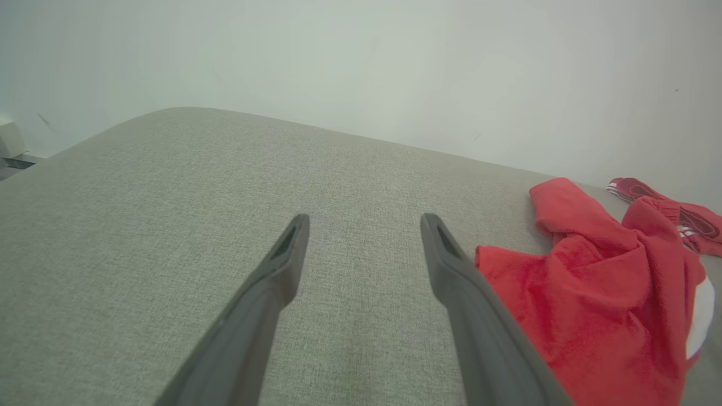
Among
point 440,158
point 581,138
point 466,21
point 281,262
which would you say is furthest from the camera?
point 581,138

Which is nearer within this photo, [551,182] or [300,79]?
[551,182]

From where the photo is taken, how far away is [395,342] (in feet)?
0.606

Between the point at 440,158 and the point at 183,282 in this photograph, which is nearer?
the point at 183,282

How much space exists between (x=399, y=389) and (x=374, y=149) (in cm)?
32.7

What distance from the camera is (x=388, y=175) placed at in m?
0.348

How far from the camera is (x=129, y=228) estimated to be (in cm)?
21.6

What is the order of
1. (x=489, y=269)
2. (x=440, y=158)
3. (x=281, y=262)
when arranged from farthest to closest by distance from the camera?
(x=440, y=158), (x=489, y=269), (x=281, y=262)

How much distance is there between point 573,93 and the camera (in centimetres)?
58.8

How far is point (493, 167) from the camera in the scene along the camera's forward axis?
1.529 feet

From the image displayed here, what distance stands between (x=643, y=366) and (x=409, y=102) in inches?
22.44

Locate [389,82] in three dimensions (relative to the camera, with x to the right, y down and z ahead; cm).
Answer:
(6.1, -28.8, 59.4)

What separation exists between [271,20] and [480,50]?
1.409 feet

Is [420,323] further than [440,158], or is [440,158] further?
[440,158]

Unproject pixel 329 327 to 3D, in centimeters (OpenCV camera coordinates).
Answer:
(-2.1, 7.6, 18.5)

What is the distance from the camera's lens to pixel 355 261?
227 mm

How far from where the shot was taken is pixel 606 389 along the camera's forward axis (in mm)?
172

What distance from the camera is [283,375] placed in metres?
0.161

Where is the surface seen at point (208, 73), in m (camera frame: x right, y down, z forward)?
(-0.335, -0.309, 0.590)

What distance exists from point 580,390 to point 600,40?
683 mm

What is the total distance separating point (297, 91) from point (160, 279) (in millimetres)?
528

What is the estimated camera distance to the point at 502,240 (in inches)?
11.07

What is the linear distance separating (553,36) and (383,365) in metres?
0.690
